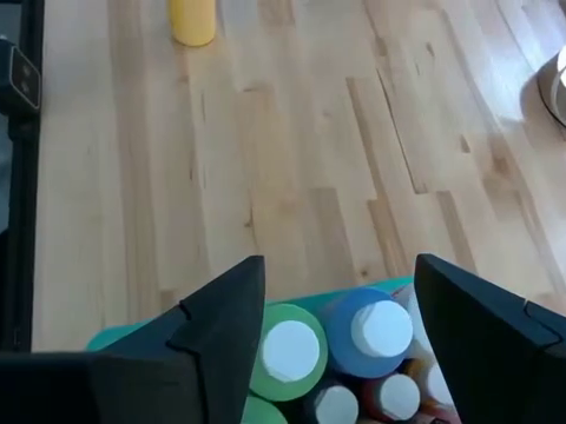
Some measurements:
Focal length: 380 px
Out of the surface at 168,329 and the surface at 519,64, which one is the farther away? Reply in plain English. Between the surface at 168,329 and the surface at 519,64, the one lying at greater depth is the surface at 519,64.
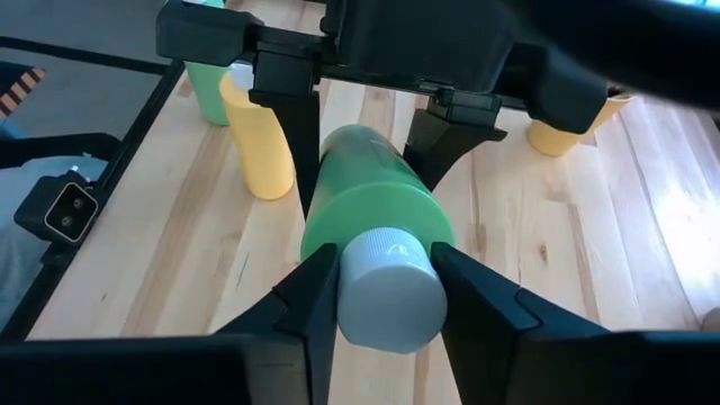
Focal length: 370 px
Out of the surface at 475,315 and the surface at 51,19, which one is the farther away? Reply in plain English. Between the surface at 475,315 and the surface at 51,19, the one lying at greater depth is the surface at 51,19.
